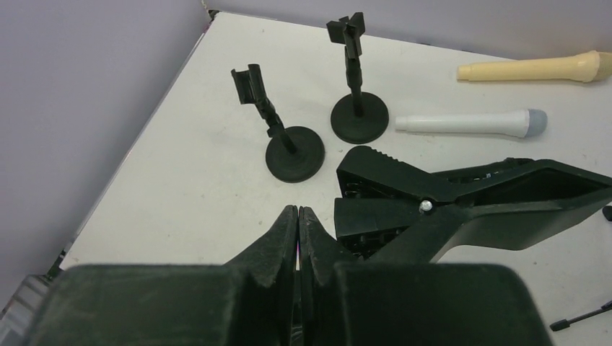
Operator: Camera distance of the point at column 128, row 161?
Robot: 0.697m.
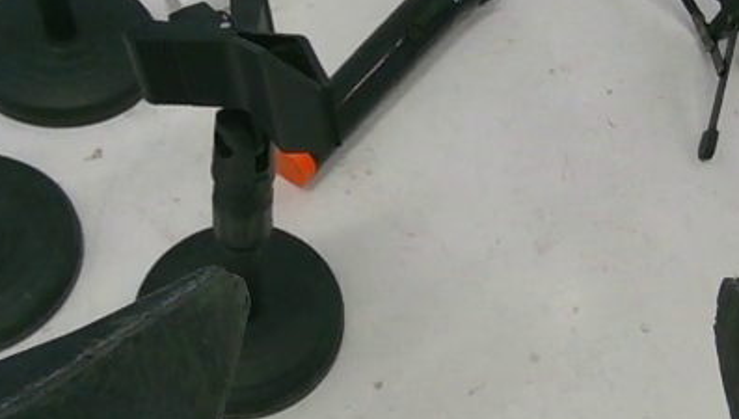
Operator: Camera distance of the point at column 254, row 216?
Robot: 0.336m.
